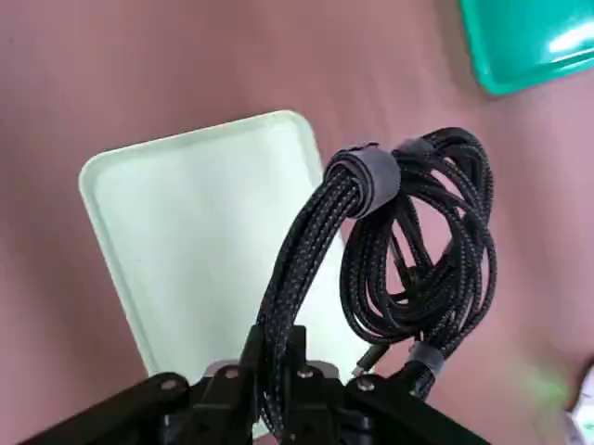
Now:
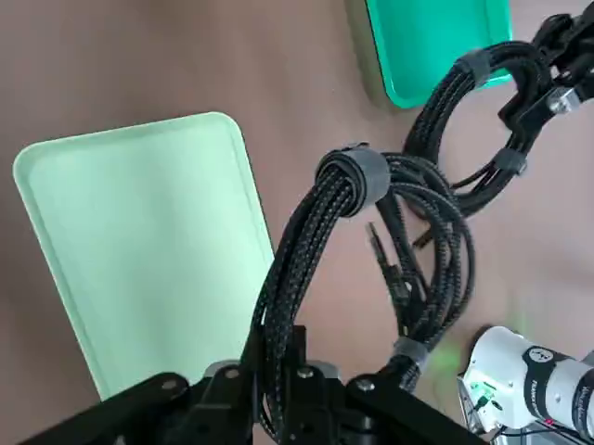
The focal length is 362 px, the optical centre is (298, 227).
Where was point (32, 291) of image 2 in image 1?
[99, 306]
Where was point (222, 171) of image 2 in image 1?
[290, 175]
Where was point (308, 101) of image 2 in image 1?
[386, 93]
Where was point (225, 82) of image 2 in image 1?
[294, 76]
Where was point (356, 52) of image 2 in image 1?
[441, 33]
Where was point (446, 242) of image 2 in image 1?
moved
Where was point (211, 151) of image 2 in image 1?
[278, 154]
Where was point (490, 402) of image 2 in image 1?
out of view
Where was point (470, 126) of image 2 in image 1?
[582, 112]
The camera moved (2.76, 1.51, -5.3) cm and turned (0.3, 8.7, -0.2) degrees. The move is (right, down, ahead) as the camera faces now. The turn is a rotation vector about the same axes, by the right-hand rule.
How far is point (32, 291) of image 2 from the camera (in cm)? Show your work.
In image 1: (99, 306)
Lens distortion: small
Corrected for the turn = (99, 306) rotated by (-0.3, -8.7, 0.2) degrees = (20, 316)
Shift in y = 316 - 291 = 25 px
Pixels from centre = 316 - 227 = 89 px
Depth = (focal length · move down - pixels from centre · move ahead) / shift = (362 · 1.51 - 89 · (-5.3)) / 25 = (546.62 - (-471.7)) / 25 = 1018.32 / 25 = 40.7 cm
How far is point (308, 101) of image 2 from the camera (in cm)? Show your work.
In image 1: (386, 93)
Lens distortion: small
Corrected for the turn = (386, 93) rotated by (-0.3, -8.7, 0.2) degrees = (330, 99)
Shift in x = 330 - 308 = 22 px
Pixels from centre = 330 - 298 = 32 px
Depth = (focal length · move right - pixels from centre · move ahead) / shift = (362 · 2.76 - 32 · (-5.3)) / 22 = (999.12 - (-169.6)) / 22 = 1168.72 / 22 = 53.1 cm
